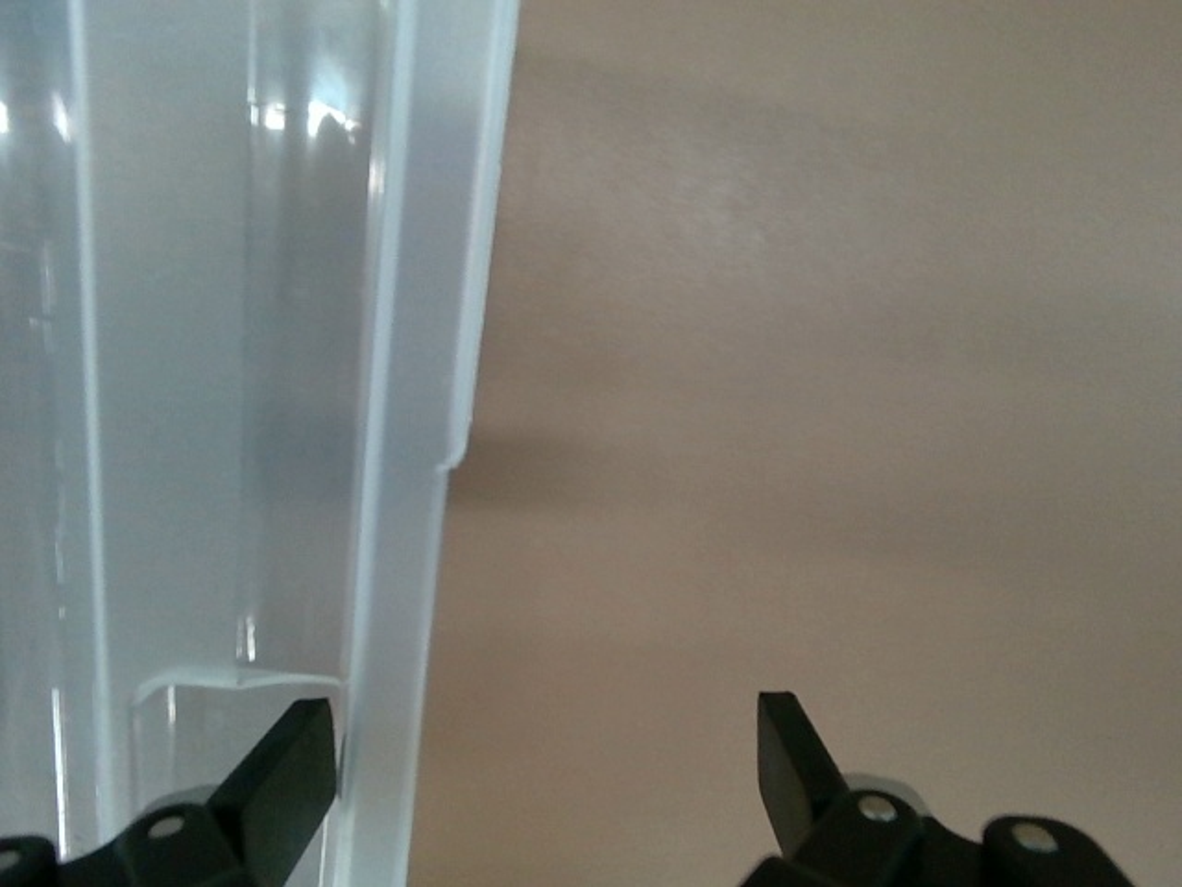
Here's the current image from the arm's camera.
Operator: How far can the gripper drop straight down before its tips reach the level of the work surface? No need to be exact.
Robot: 160 mm
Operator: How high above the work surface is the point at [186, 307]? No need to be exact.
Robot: 42 mm
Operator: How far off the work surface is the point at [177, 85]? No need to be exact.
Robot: 38 mm
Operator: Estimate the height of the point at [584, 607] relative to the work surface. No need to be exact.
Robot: 0 mm
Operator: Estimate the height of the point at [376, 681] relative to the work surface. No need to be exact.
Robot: 153 mm
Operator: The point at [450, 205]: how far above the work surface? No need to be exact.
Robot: 134 mm
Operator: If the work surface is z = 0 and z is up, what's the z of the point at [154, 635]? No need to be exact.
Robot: 52 mm
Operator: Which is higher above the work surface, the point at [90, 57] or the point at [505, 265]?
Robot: the point at [90, 57]
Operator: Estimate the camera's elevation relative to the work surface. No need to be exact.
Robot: 298 mm
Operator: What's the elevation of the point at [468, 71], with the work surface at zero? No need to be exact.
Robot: 131 mm
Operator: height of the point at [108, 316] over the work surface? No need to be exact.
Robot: 43 mm
